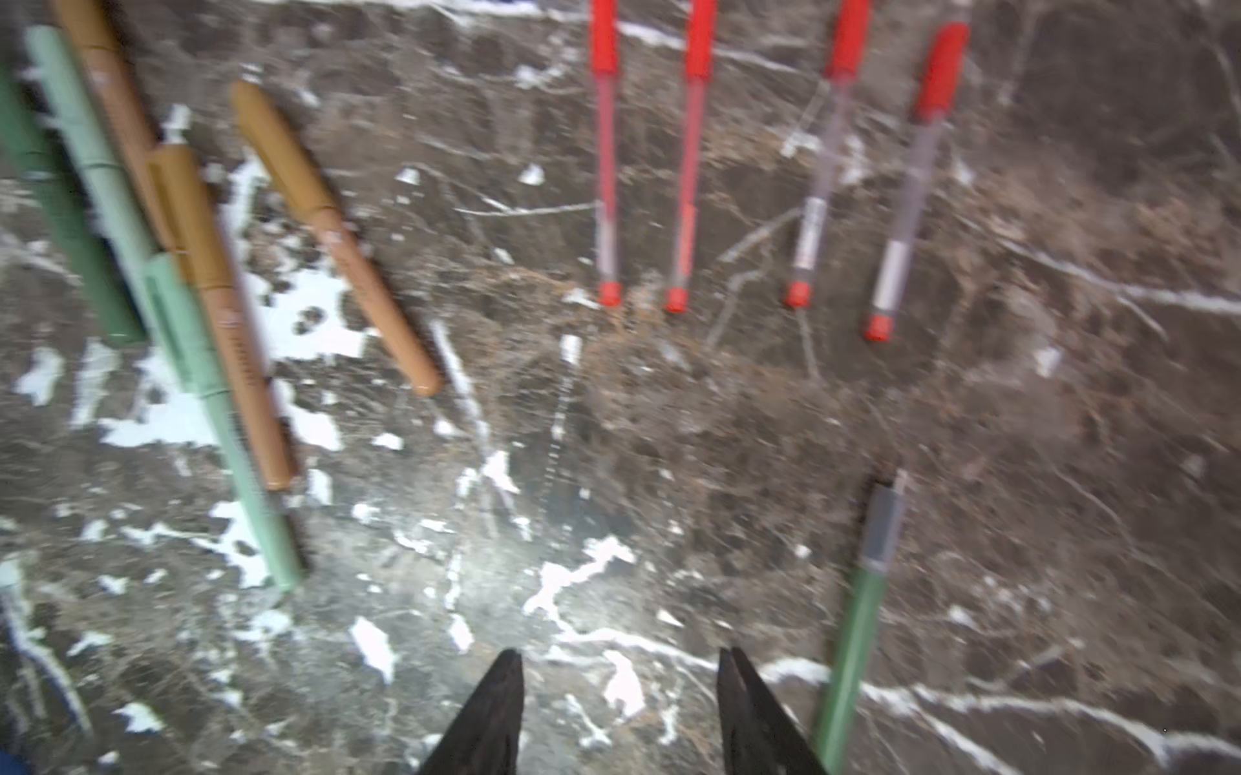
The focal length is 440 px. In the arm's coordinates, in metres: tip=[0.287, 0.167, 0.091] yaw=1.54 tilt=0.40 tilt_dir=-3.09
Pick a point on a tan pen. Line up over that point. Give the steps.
Tan pen: at (328, 229)
Where the gripper would land: (624, 506)
Error right in the picture ≈ -0.119 m
Error up in the picture ≈ 0.104 m
Picture right, in the arm's axes = (cos(yaw), sin(yaw)) = (cos(1.54), sin(1.54)) = (0.031, 1.000)
Picture up, in the arm's axes = (-sin(yaw), cos(yaw)) = (-1.000, 0.031)
Move = error right × picture right + error up × picture up = -0.119 × (0.031, 1.000) + 0.104 × (-1.000, 0.031) = (-0.108, -0.116) m
Target = tip + move = (0.287, 0.167) + (-0.108, -0.116) = (0.179, 0.051) m
Distance to move = √((-0.108)² + (-0.116)²) = 0.158 m
Lined up already (within 0.02 m)? 0.158 ≥ 0.02, so no
